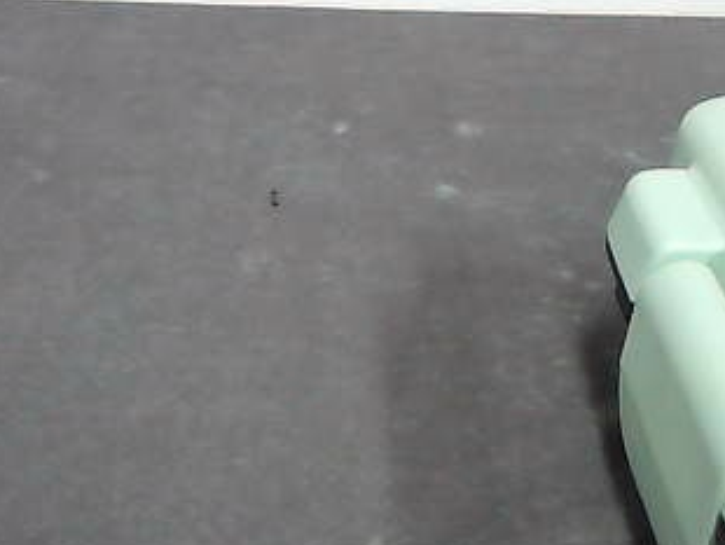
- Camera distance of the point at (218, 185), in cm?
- Estimated at 47.0 centimeters.
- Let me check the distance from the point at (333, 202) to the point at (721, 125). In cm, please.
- About 18.8 centimeters apart.
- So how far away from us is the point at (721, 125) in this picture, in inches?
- The camera is 12.4 inches from the point at (721, 125).
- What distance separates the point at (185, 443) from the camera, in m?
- 0.318 meters from the camera.
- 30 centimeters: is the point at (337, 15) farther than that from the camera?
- Yep
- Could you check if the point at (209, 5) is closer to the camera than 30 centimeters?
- Nope
